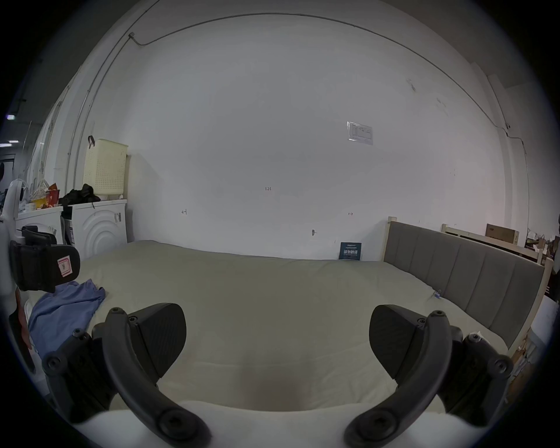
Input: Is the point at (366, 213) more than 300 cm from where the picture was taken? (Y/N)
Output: N.
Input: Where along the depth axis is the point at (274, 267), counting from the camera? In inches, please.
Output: 36.7 in.
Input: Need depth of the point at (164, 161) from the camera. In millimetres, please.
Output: 1075 mm.
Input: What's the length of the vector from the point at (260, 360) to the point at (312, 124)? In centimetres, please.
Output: 132.0 cm.
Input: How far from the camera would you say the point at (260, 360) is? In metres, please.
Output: 0.314 m.
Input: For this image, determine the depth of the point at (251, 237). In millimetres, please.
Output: 1155 mm.
